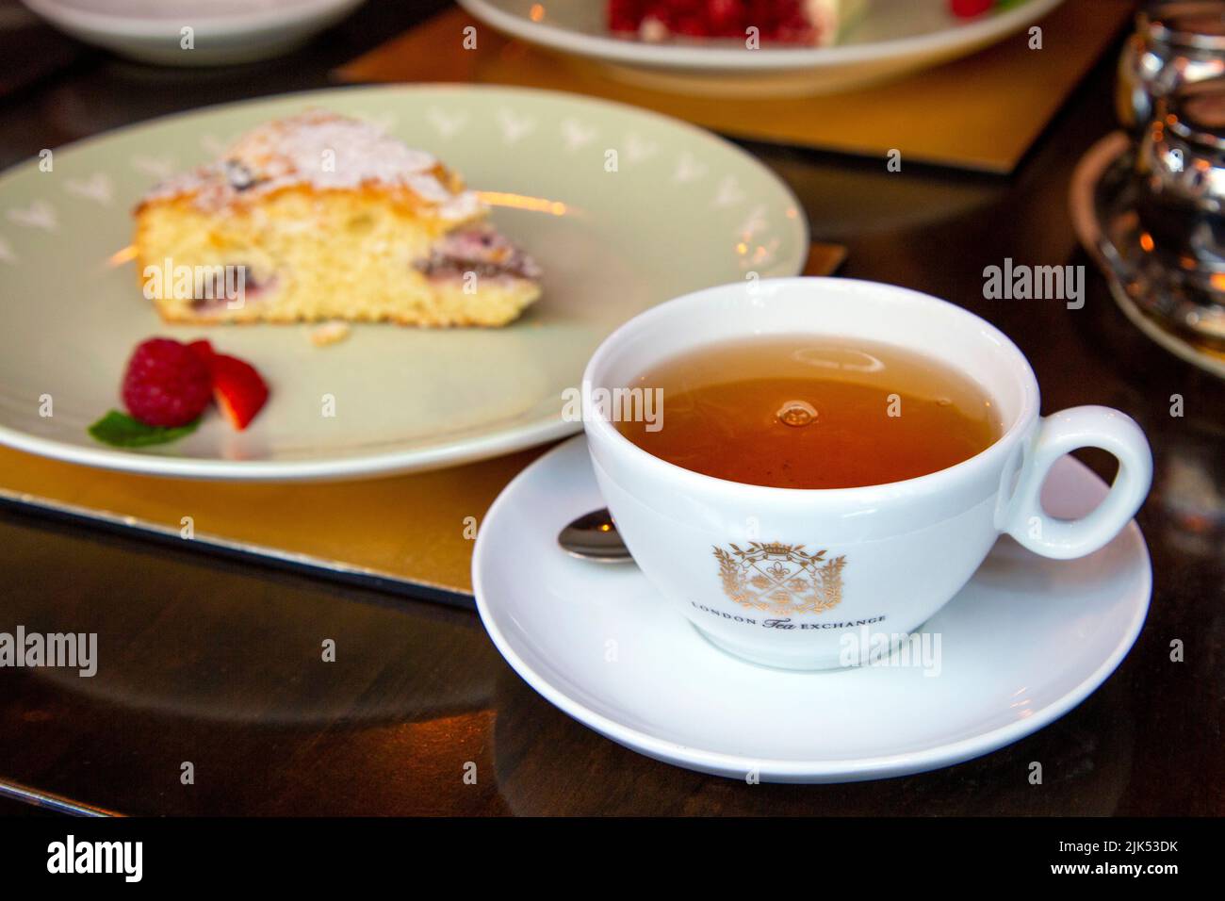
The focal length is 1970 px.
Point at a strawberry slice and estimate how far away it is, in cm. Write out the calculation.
Position in the image: (236, 387)
Endpoints: (206, 341), (253, 418)
Apparent size = sqrt((253 - 206)^2 + (418 - 341)^2) = 90 px
Physical size: about 2.5 cm
Distance from the camera = focal length * physical size / apparent size = 1970 * 2.5 / 90 = 54.7 cm
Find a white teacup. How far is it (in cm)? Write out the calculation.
Position in the image: (843, 524)
Endpoints: (603, 489), (1151, 469)
Apparent size = sqrt((1151 - 603)^2 + (489 - 469)^2) = 548 px
Physical size: about 12.0 cm
Distance from the camera = focal length * physical size / apparent size = 1970 * 12.0 / 548 = 43.1 cm
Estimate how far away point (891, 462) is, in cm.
43.7
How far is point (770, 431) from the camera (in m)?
0.449
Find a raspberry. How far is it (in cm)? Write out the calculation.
Position in the image: (166, 384)
Endpoints: (131, 357), (203, 412)
Apparent size = sqrt((203 - 131)^2 + (412 - 357)^2) = 91 px
Physical size: about 2.5 cm
Distance from the camera = focal length * physical size / apparent size = 1970 * 2.5 / 91 = 54.1 cm
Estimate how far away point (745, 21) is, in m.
0.800
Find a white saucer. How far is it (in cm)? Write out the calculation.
Position in the image: (780, 712)
Endpoints: (486, 628), (1118, 663)
Apparent size = sqrt((1118 - 486)^2 + (663 - 628)^2) = 633 px
Physical size: about 14.1 cm
Distance from the camera = focal length * physical size / apparent size = 1970 * 14.1 / 633 = 43.9 cm
